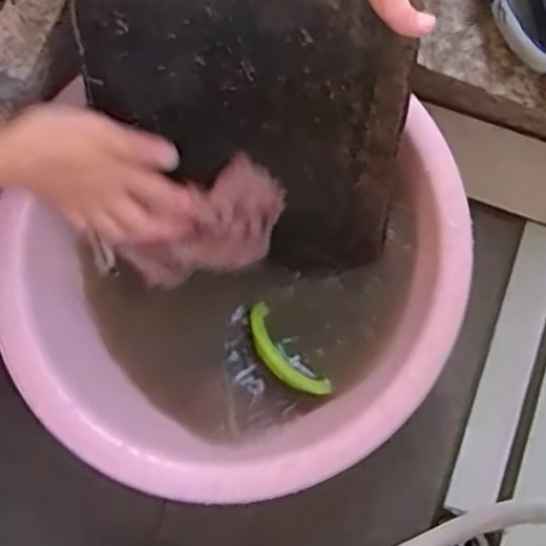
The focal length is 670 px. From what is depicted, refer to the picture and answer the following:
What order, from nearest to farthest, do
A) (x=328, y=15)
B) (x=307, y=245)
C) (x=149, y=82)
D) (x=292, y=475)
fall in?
(x=328, y=15) < (x=149, y=82) < (x=292, y=475) < (x=307, y=245)

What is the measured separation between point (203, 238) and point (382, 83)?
0.627 feet

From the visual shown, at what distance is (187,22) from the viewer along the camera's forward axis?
0.410 meters

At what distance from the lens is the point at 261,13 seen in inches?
15.68

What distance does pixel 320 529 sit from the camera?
60.2 centimetres

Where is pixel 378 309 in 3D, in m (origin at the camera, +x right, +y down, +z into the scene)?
(0.086, 0.027, 0.546)

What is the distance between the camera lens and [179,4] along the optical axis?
0.400 m

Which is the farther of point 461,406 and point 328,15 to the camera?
point 461,406

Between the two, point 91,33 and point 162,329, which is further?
point 162,329

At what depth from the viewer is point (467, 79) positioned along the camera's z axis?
1.674 feet

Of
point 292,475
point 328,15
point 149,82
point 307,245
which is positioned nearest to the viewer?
point 328,15

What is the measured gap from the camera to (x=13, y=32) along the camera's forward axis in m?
0.480

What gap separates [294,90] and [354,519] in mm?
363

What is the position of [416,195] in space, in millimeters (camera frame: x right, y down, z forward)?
(115, -62, 524)

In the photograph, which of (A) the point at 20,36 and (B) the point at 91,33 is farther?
(A) the point at 20,36

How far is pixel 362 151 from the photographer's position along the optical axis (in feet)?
1.552

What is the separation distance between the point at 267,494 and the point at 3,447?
0.778 feet

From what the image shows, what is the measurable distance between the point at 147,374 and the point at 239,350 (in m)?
0.079

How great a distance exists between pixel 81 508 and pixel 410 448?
279 millimetres

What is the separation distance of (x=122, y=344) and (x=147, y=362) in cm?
2.5

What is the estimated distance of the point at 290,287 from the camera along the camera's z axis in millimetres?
571

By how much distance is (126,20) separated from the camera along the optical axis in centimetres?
41.3

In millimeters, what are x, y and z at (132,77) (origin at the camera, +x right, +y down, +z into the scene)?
(-92, -131, 444)
